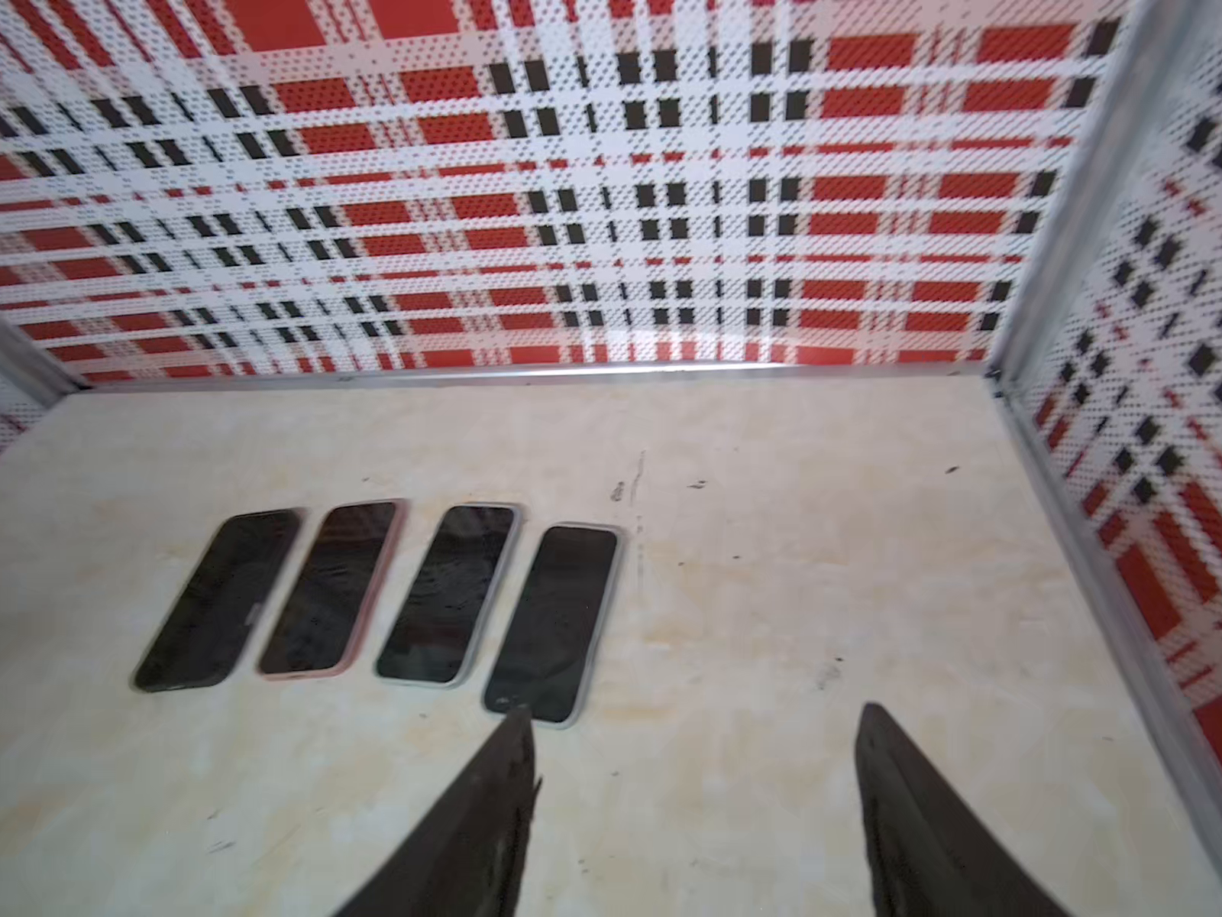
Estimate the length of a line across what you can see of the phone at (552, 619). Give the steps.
Physical span ≈ 6.9 cm
Edges: (515, 609), (597, 632)
Apparent span = sqrt((597 - 515)^2 + (632 - 609)^2) = 85 px
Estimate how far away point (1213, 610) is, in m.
0.354
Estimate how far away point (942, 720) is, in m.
0.337
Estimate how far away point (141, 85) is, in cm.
44.6
